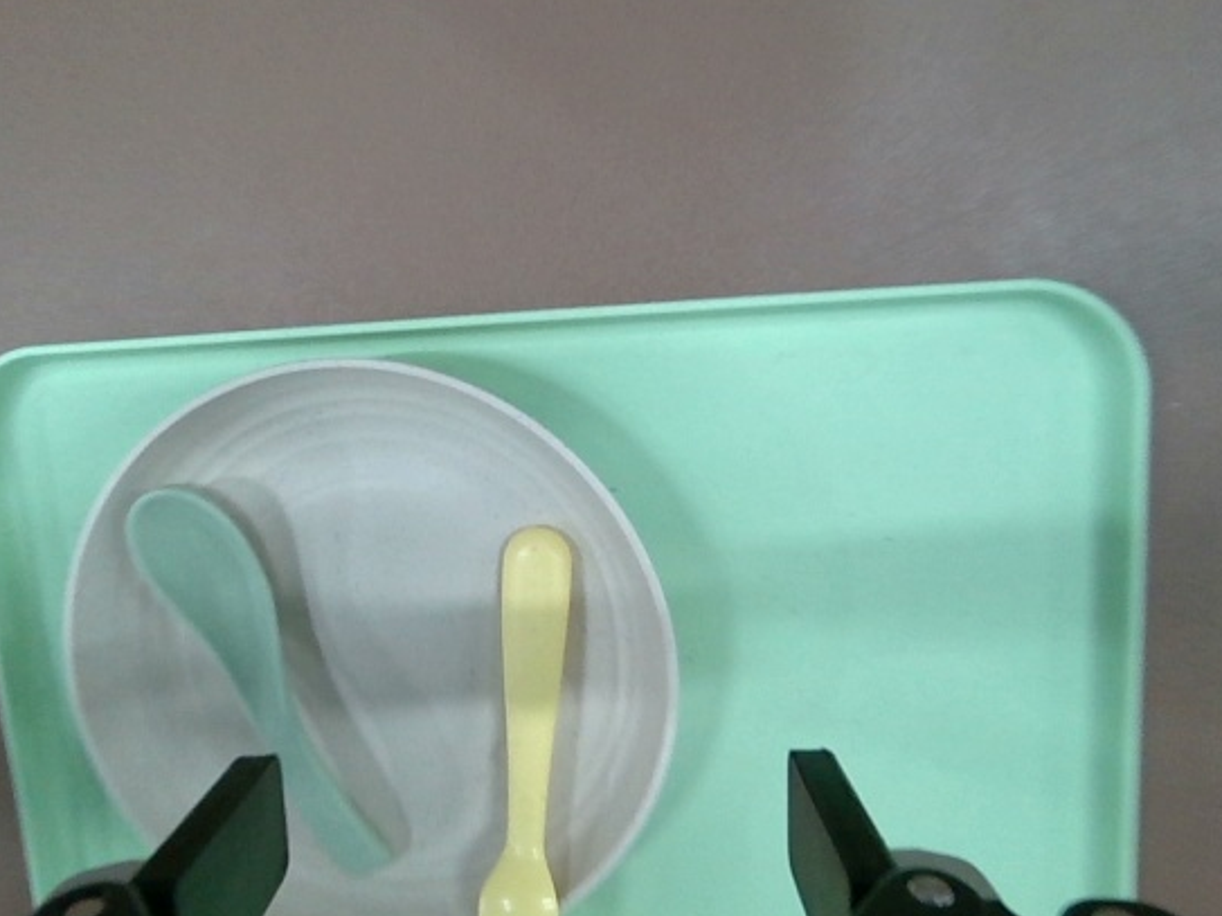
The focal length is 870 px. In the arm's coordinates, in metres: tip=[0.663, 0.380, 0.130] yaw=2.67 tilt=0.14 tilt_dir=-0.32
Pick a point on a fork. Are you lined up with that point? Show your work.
Fork: at (516, 899)
Going straight down, the gripper lands at: (610, 586)
Error right in the image ~ -0.029 m
Error up in the image ~ -0.099 m
Image right, in the arm's axes = (cos(yaw), sin(yaw)) = (cos(2.67), sin(2.67)) = (-0.891, 0.454)
Image up, in the arm's axes = (-sin(yaw), cos(yaw)) = (-0.454, -0.891)
Move = error right * image right + error up * image up = -0.029 * (-0.891, 0.454) + (-0.099) * (-0.454, -0.891) = (0.071, 0.075) m
Goal = tip + move = (0.663, 0.380) + (0.071, 0.075) = (0.734, 0.455) m
Distance to move = sqrt(0.071**2 + 0.075**2) = 0.103 m
Lined up (within 0.02 m)? 0.103 >= 0.02, so no
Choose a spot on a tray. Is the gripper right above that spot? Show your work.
Tray: at (876, 487)
Going straight down, the gripper lands at: (610, 586)
Error right in the image ~ 0.082 m
Error up in the image ~ 0.033 m
Image right, in the arm's axes = (cos(yaw), sin(yaw)) = (cos(2.67), sin(2.67)) = (-0.891, 0.454)
Image up, in the arm's axes = (-sin(yaw), cos(yaw)) = (-0.454, -0.891)
Move = error right * image right + error up * image up = 0.082 * (-0.891, 0.454) + 0.033 * (-0.454, -0.891) = (-0.088, 0.008) m
Goal = tip + move = (0.663, 0.380) + (-0.088, 0.008) = (0.575, 0.388) m
Distance to move = sqrt((-0.088)**2 + 0.008**2) = 0.088 m
Lined up (within 0.02 m)? 0.088 >= 0.02, so no
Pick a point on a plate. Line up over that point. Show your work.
Plate: at (381, 480)
Going straight down, the gripper lands at: (610, 586)
Error right in the image ~ -0.077 m
Error up in the image ~ 0.034 m
Image right, in the arm's axes = (cos(yaw), sin(yaw)) = (cos(2.67), sin(2.67)) = (-0.891, 0.454)
Image up, in the arm's axes = (-sin(yaw), cos(yaw)) = (-0.454, -0.891)
Move = error right * image right + error up * image up = -0.077 * (-0.891, 0.454) + 0.034 * (-0.454, -0.891) = (0.053, -0.065) m
Goal = tip + move = (0.663, 0.380) + (0.053, -0.065) = (0.716, 0.315) m
Distance to move = sqrt(0.053**2 + (-0.065)**2) = 0.084 m
Lined up before moving (within 0.02 m)? 0.084 >= 0.02, so no
